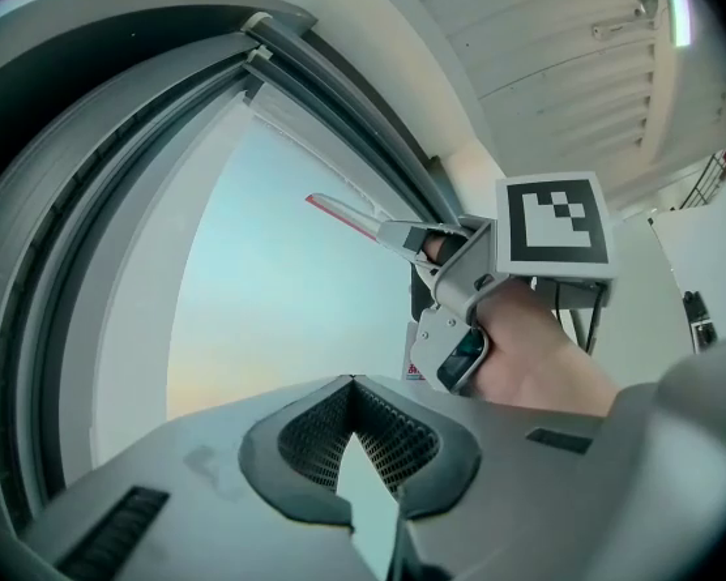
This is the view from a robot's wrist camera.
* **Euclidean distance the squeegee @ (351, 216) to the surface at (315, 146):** 0.144 metres
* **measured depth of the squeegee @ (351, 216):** 0.215 metres
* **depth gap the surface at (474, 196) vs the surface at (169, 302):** 0.713 metres
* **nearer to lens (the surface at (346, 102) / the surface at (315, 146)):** the surface at (346, 102)
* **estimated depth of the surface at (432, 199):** 0.348 metres
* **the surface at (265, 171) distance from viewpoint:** 0.199 metres
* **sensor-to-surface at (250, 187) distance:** 0.186 metres
